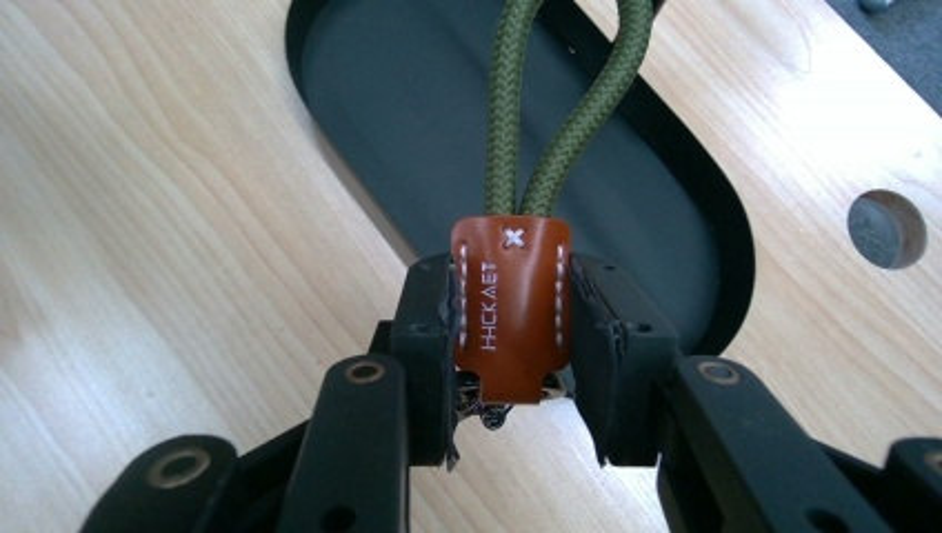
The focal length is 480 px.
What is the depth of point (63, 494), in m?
0.23
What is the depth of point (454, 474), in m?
0.24
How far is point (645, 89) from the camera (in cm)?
26.1
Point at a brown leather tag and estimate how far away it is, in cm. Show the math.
Position in the image: (507, 249)
Edges: (510, 216), (510, 403)
Apparent size = 403 − 216 = 187 px
Physical size ≈ 3.2 cm
Depth = focal length × physical size ÷ apparent size = 480 × 3.2 ÷ 187 = 8.2 cm
